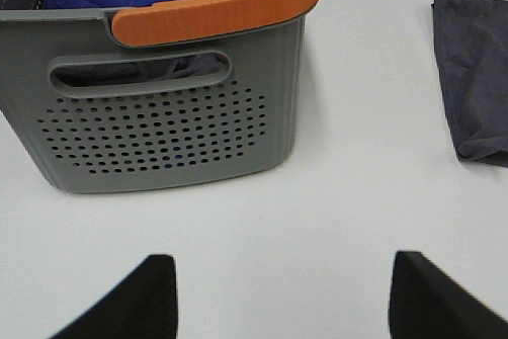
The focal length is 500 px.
Q1. What lateral offset separates the grey basket at <163, 108> from the gripper's fingertips?
[a] 3.3 inches to the right [b] 3.3 inches to the left
A1. b

Q2. Say the depth of the grey basket at <163, 108>.
[a] 9.5 inches [b] 14.5 inches [c] 6.2 inches [d] 4.0 inches
A2. b

